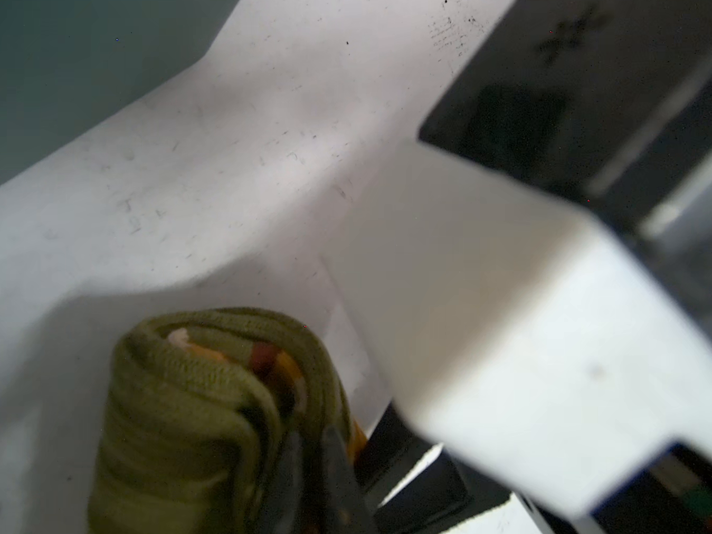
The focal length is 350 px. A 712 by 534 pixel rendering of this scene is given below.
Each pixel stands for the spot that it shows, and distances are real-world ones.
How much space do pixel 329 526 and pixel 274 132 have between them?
12.1 centimetres

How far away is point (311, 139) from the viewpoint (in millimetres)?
150

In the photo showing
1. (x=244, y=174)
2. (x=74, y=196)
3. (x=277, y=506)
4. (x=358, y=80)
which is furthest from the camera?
(x=358, y=80)

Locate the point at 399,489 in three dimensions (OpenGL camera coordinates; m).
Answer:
(0.014, -0.072, -0.133)

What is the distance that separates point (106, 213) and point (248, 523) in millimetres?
85

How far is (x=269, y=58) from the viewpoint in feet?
0.461

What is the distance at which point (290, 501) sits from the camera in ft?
0.232

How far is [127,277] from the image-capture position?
0.097 meters

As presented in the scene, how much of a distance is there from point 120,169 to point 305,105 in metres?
0.082

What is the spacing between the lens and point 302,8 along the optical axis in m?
0.158

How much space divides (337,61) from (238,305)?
0.399ft

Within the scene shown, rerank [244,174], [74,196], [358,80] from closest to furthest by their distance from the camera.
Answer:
[74,196]
[244,174]
[358,80]

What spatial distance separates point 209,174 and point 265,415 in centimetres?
7.6

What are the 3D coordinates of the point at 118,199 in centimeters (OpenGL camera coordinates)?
(-7.1, 1.9, -9.6)

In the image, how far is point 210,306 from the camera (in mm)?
113

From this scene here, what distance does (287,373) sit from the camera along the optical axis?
0.102 m

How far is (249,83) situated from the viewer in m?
0.132

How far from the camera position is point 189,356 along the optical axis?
0.083 m

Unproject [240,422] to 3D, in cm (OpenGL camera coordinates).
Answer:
(-2.8, -3.4, -8.4)

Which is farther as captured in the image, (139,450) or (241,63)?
(241,63)

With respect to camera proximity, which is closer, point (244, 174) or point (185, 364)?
point (185, 364)

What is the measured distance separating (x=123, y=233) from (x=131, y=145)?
0.087 feet

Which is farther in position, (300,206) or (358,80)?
(358,80)
